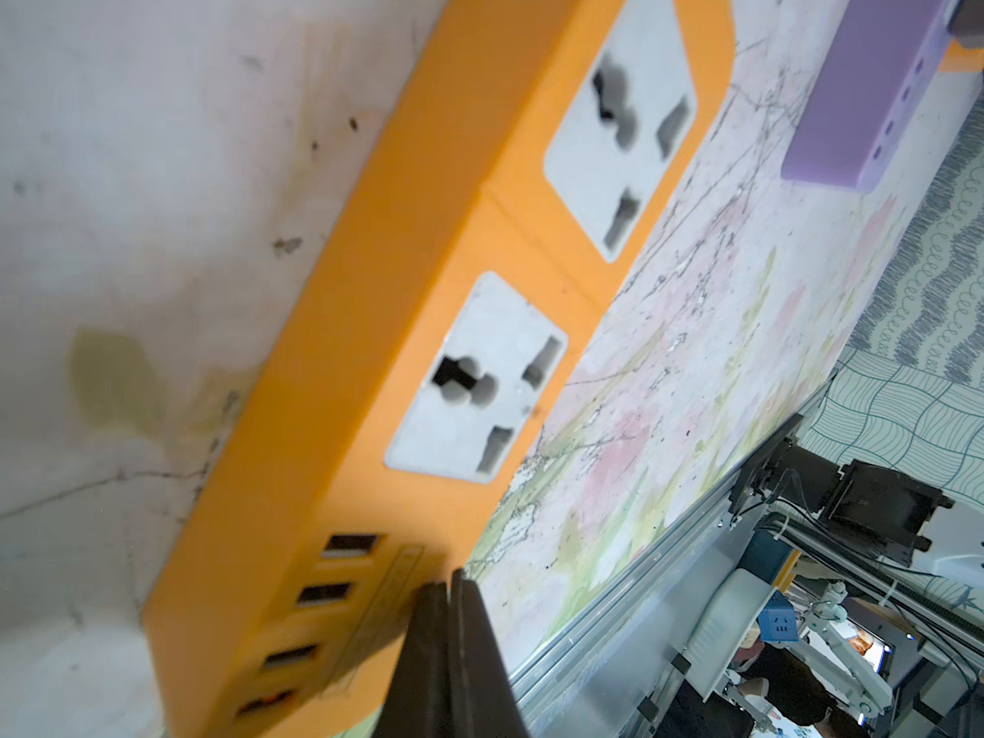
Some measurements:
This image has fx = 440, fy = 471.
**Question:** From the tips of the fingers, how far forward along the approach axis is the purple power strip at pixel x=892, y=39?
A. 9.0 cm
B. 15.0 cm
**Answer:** B

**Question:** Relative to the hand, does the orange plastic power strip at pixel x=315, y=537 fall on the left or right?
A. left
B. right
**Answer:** A

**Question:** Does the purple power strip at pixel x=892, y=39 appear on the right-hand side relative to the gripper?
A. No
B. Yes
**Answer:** B

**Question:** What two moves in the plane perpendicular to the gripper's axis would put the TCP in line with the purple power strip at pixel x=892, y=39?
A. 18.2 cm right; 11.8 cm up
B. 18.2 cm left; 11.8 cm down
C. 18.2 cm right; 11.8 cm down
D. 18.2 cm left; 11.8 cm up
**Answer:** A

